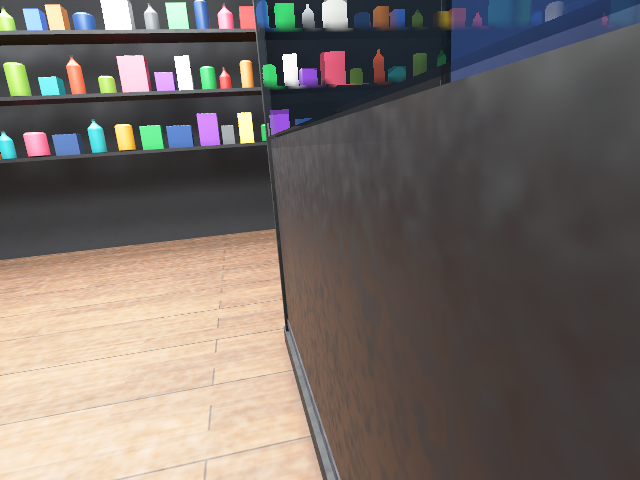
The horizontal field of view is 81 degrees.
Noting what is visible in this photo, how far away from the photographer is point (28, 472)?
1161mm

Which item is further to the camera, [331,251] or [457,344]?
[331,251]

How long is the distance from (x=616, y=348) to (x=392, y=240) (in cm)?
25.0

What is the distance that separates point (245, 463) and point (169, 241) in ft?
11.160

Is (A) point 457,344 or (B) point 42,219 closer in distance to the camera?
(A) point 457,344

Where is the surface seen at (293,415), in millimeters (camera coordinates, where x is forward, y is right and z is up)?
(1326, -93, -617)

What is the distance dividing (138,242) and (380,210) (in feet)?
13.802

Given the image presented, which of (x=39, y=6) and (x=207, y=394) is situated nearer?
(x=207, y=394)

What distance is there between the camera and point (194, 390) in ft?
4.940

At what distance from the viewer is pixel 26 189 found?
3764mm

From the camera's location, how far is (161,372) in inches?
64.85

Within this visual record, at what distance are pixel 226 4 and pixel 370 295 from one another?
420.7cm

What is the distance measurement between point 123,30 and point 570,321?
3.964 m

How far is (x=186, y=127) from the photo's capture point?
357.0 cm

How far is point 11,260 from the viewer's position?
3.807 m

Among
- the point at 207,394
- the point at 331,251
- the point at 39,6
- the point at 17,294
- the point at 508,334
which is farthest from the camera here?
the point at 39,6

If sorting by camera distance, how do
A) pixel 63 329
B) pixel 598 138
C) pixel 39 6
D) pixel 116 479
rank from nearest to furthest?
pixel 598 138 → pixel 116 479 → pixel 63 329 → pixel 39 6

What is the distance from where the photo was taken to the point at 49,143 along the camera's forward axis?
12.201 feet

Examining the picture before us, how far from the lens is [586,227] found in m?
0.176

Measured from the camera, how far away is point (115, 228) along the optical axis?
4025mm

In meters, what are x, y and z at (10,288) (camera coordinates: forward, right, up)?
(2.932, -2.405, -0.377)

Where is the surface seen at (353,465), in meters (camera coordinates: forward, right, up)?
(0.739, 0.066, -0.442)

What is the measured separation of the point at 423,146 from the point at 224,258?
3.171m
